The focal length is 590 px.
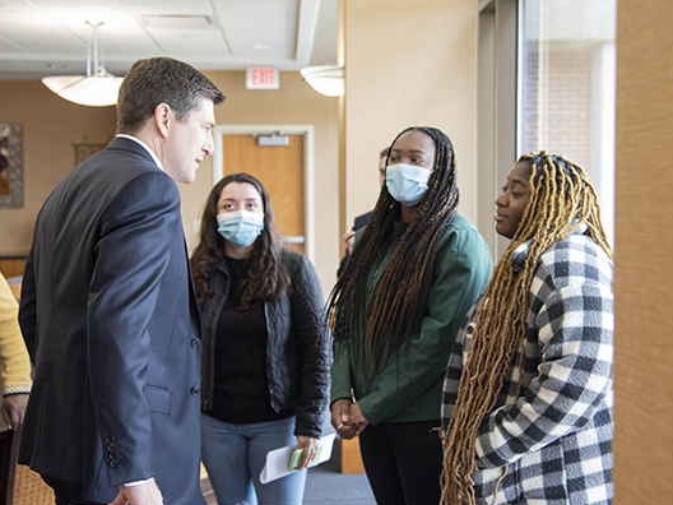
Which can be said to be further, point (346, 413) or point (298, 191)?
point (298, 191)

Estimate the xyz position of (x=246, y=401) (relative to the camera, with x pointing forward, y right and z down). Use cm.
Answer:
(185, -28, 46)

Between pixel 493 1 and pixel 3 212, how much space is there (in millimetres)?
6648

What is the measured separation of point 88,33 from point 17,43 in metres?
0.91

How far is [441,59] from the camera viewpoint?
121 inches

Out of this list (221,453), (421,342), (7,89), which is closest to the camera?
(421,342)

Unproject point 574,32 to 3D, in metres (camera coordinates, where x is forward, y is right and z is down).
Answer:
(2.18, 0.88, -0.81)

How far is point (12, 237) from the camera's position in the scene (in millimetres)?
7405

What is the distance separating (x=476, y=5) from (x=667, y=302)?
2.96 meters

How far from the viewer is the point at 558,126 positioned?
7.53 feet

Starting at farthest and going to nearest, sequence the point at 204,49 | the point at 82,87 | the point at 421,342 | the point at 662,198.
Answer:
the point at 204,49
the point at 82,87
the point at 421,342
the point at 662,198

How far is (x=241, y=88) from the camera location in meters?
6.87

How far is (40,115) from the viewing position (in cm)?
743

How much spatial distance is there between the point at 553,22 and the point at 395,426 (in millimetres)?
1778

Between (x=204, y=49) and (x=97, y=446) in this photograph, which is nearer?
(x=97, y=446)

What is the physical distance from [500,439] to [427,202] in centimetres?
73

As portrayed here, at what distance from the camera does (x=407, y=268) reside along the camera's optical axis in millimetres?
1606

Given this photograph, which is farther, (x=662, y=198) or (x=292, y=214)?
(x=292, y=214)

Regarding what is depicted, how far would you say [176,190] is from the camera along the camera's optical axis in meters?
1.15

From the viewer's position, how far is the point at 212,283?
1930 millimetres

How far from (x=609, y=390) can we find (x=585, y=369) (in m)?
0.09

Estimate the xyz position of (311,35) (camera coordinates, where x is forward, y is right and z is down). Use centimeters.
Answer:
(547, -23, -200)

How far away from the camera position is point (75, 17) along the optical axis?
5042mm
